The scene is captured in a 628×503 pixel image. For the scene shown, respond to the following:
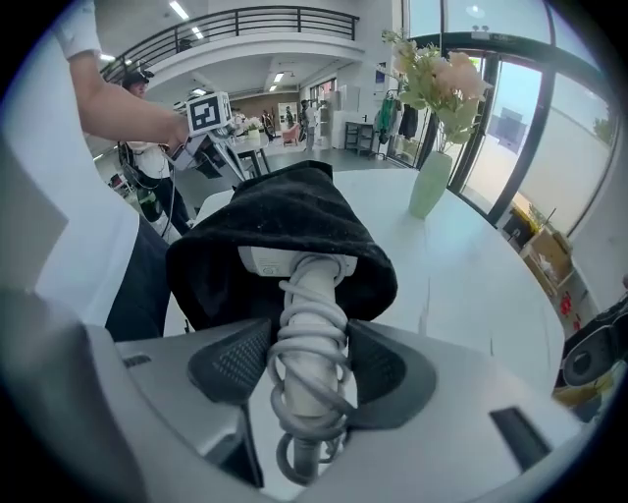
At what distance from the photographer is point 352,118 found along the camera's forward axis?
295.6 cm

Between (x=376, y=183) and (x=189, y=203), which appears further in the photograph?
(x=189, y=203)

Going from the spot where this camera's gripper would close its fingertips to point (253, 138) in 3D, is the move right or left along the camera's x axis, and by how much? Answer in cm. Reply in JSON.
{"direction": "left", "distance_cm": 52.2}

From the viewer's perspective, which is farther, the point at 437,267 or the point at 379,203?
the point at 379,203

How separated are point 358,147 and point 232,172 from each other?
3.877 m

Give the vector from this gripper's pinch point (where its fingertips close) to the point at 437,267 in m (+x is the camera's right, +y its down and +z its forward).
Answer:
(0.195, -0.021, 0.075)

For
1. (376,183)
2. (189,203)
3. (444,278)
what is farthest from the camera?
(189,203)

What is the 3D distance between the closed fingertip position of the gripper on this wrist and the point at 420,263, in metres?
0.189

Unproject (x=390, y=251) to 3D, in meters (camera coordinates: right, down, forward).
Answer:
(0.117, 0.008, 0.205)

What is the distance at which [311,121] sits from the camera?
3239 mm

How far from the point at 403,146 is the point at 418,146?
42.1 cm

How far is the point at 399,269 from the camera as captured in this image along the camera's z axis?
0.605 feet

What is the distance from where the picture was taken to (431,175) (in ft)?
0.649

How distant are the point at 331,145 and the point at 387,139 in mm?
1869

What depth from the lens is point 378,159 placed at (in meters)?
2.996

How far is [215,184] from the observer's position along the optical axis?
680mm

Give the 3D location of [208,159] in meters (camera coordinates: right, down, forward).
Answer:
(-0.199, -0.168, 0.229)

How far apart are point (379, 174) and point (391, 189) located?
0.098m

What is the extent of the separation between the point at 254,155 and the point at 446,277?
112.0cm

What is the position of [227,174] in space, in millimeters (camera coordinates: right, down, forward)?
(-169, -145, 258)

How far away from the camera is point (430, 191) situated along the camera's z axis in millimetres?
211

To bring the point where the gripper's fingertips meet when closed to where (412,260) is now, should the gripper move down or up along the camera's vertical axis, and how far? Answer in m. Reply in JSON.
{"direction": "up", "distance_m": 0.032}

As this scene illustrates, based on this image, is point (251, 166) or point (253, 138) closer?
point (251, 166)

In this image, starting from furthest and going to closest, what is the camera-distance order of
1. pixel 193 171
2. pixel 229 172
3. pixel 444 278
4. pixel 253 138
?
pixel 253 138
pixel 193 171
pixel 229 172
pixel 444 278

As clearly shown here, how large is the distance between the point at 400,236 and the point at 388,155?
12.569 feet

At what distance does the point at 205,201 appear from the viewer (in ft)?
1.048

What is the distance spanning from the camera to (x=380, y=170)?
1.400 ft
